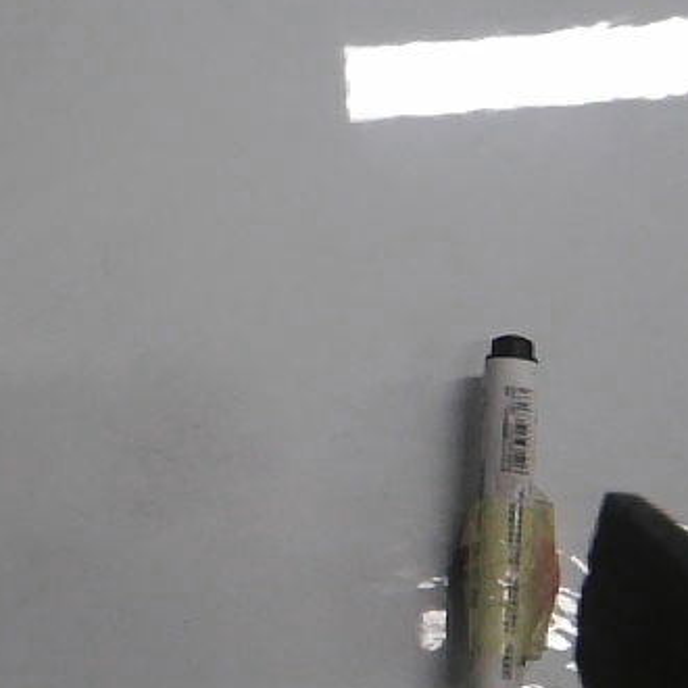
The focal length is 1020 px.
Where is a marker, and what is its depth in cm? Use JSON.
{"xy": [513, 574], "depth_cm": 29.1}
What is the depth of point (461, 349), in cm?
33.3
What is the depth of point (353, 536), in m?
0.32
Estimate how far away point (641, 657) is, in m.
0.10
